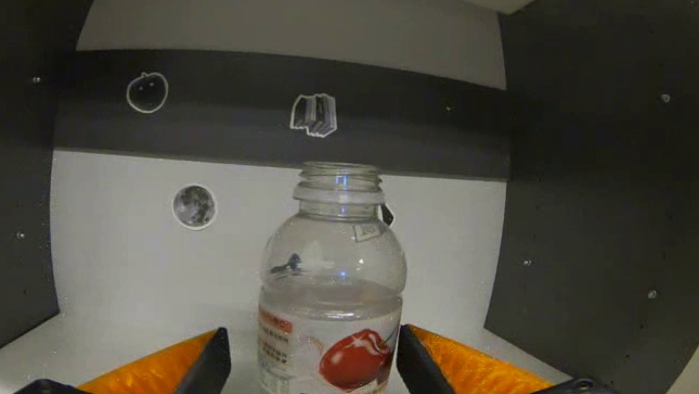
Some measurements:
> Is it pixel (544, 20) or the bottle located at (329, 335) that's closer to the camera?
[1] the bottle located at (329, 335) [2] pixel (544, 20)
1
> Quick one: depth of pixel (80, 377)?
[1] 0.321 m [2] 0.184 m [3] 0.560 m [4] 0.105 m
2
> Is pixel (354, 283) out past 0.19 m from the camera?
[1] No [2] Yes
1
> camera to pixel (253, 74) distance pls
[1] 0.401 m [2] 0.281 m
2
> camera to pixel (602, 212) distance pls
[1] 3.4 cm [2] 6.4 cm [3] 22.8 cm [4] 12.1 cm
3
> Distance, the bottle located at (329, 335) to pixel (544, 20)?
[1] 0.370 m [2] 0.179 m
1
